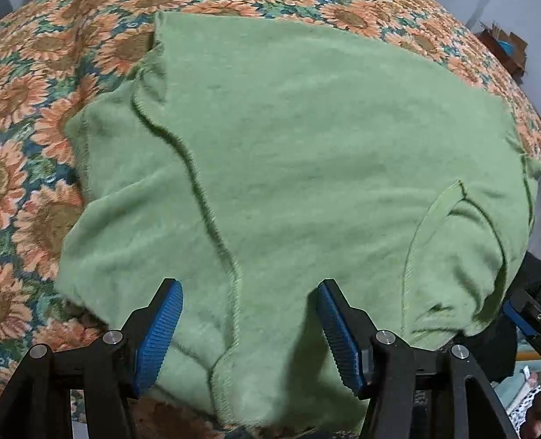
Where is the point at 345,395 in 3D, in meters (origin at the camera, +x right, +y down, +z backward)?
(0.039, 0.088, -0.112)

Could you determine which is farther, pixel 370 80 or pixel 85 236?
pixel 370 80

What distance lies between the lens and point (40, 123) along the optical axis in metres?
0.155

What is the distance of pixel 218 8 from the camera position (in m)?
0.205

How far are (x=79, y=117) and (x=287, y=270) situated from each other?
0.162m

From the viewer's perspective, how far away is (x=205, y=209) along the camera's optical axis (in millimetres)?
130

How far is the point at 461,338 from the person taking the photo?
0.136 m

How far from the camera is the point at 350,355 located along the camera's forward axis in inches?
3.03

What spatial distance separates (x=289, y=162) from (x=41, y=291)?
0.182 metres

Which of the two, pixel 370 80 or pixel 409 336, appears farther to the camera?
pixel 370 80

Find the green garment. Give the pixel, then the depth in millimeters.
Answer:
[296,159], 147 millimeters

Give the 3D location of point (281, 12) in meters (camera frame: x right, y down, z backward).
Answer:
(0.016, -0.215, -0.222)

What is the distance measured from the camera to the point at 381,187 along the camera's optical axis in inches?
5.98

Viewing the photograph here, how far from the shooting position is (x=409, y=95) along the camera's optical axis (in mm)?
188

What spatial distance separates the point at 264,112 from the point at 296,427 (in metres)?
0.178

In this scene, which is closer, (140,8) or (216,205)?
(216,205)

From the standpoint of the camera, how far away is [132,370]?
6.3cm

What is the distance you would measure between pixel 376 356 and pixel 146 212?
118mm
